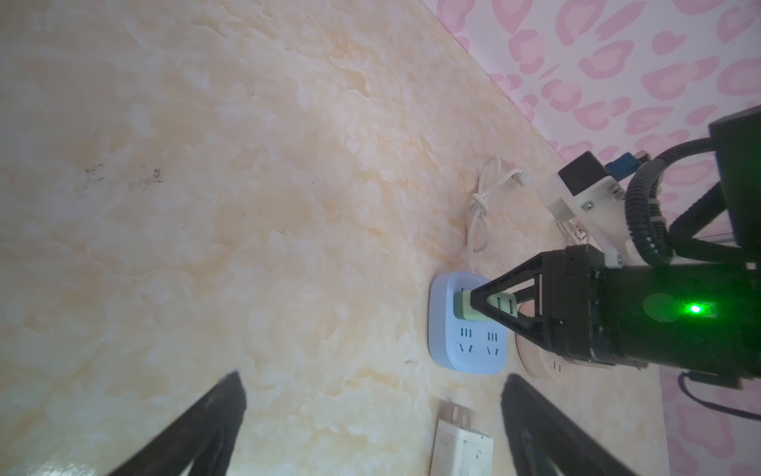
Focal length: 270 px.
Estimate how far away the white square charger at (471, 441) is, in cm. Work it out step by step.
True size: about 5.9 cm
Edges: (434, 440), (493, 443)
Size in the image = sqrt((493 - 434)^2 + (443 - 440)^2) = 59 px
Distance = focal length * true size / size in the image = 270 * 5.9 / 59 = 27.0 cm
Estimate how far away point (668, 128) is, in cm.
48.5
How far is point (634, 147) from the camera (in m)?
0.532
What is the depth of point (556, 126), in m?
0.547
